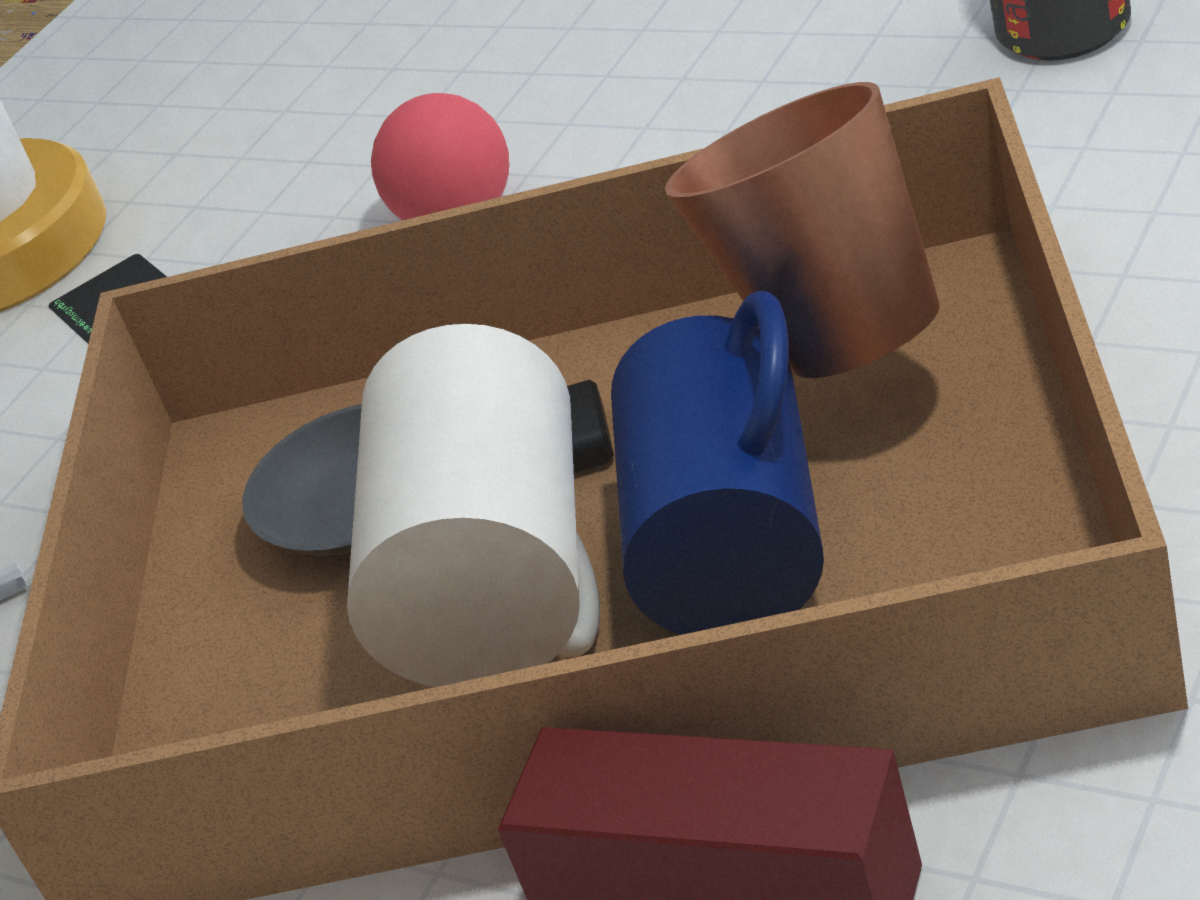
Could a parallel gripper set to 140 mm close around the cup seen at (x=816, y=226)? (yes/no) Yes.
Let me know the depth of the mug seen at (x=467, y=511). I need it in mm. 759
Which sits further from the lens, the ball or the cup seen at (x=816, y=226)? ball
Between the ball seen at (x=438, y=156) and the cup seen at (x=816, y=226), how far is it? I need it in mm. 276
